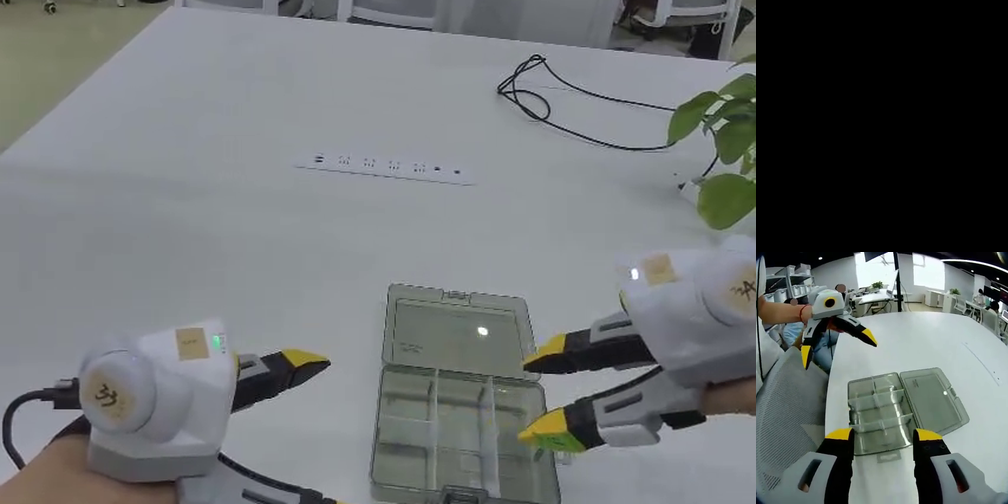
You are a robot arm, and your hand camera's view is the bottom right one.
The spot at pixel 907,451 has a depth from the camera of 17.4 cm.
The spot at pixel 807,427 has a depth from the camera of 20.1 cm.
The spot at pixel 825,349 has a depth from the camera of 95.0 cm.
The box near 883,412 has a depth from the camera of 23.5 cm.
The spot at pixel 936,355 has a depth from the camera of 34.8 cm.
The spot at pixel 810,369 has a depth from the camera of 27.3 cm.
